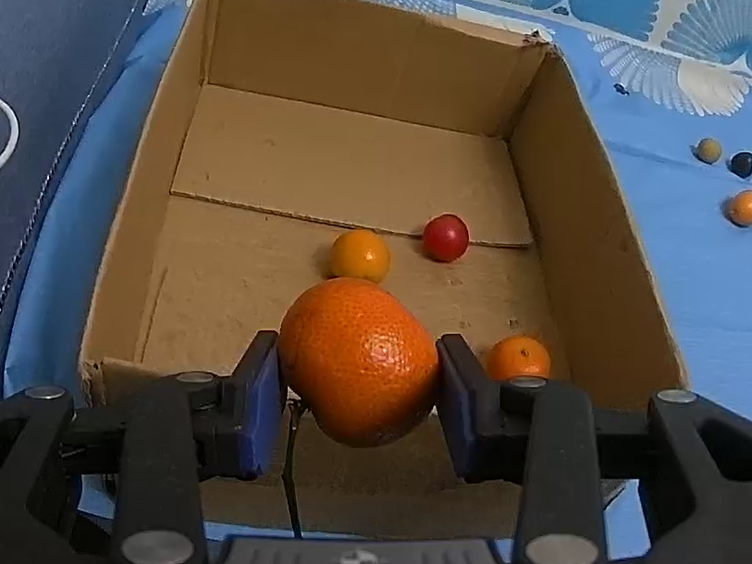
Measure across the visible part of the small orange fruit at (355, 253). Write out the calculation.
Physical size ≈ 4.0 cm
Edge pixels: (328, 250), (390, 259)
Size in the image = sqrt((390 - 328)^2 + (259 - 250)^2) = 63 px
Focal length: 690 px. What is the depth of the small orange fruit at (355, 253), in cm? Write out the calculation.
Depth = focal length * physical size / size in the image = 690 * 4.0 / 63 = 43.8 cm
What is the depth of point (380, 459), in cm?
28.6
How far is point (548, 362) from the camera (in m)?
0.388
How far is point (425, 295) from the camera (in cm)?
44.9
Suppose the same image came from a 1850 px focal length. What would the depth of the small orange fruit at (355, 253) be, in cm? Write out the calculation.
Depth = focal length * physical size / size in the image = 1850 * 4.0 / 63 = 117.5 cm
